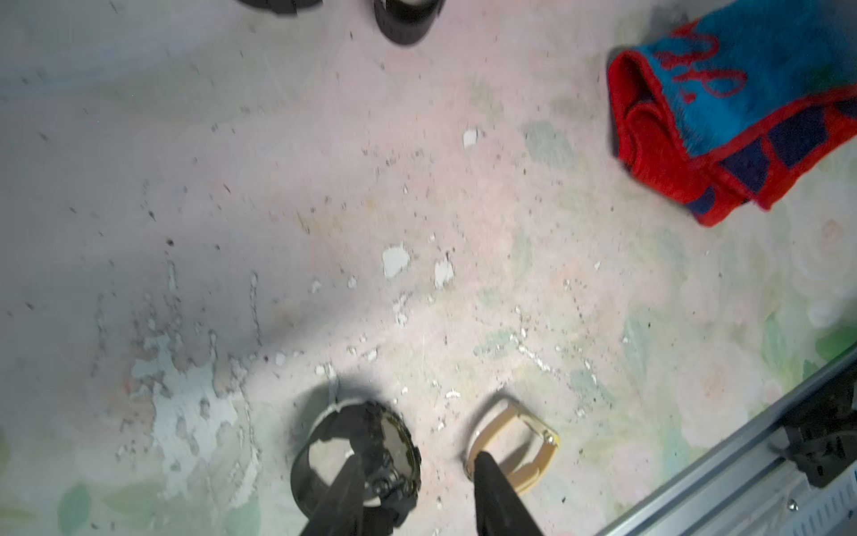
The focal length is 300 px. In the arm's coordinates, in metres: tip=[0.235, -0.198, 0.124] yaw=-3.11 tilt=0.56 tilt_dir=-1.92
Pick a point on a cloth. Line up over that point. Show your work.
Cloth: at (733, 99)
Where the gripper would land: (382, 375)
Error right in the image: about 0.249 m
Error up in the image: about 0.184 m
Image right, in the arm's axes = (cos(yaw), sin(yaw)) = (cos(-3.11), sin(-3.11)) = (-1.000, -0.032)
Image up, in the arm's axes = (-sin(yaw), cos(yaw)) = (0.032, -1.000)
Move = error right * image right + error up * image up = 0.249 * (-1.000, -0.032) + 0.184 * (0.032, -1.000) = (-0.243, -0.192) m
Target = tip + move = (0.235, -0.198) + (-0.243, -0.192) = (-0.008, -0.390) m
Distance to move = sqrt((-0.243)^2 + (-0.192)^2) = 0.310 m
Lined up to begin with (within 0.02 m)? 0.310 >= 0.02, so no
